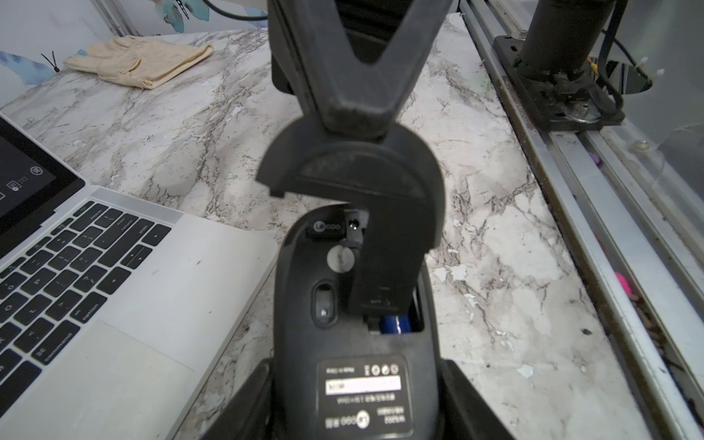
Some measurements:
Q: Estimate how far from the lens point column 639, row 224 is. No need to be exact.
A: 179 millimeters
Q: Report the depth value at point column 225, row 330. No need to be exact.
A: 149 millimeters
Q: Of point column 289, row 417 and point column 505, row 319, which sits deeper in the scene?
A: point column 505, row 319
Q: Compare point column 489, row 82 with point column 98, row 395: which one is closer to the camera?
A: point column 98, row 395
